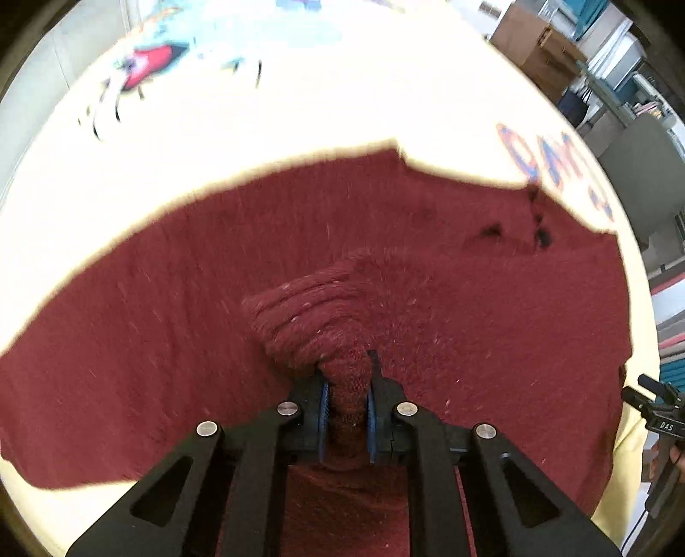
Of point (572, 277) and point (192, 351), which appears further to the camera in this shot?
point (572, 277)

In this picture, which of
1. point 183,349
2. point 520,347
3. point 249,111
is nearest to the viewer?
point 183,349

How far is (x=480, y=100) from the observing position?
28.8 centimetres

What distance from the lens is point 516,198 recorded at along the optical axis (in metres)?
0.199

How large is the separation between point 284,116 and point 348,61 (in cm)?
17.3

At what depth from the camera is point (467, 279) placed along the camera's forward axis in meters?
0.160

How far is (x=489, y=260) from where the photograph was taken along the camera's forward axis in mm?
168

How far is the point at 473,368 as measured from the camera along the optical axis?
0.470ft

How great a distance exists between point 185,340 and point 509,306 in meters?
0.205

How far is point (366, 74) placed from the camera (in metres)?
0.255

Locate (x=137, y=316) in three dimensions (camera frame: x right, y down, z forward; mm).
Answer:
(-125, 16, 123)

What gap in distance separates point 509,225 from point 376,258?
0.124 meters

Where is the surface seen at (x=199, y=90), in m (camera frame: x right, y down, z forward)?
(-0.174, -0.235, 0.211)

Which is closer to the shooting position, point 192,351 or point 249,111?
point 192,351

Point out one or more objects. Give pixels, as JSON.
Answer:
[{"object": "ribbed cuff", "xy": [308, 317]}]

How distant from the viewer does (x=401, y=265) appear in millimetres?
155

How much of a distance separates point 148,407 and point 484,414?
0.662 ft

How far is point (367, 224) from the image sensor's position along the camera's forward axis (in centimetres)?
15.8
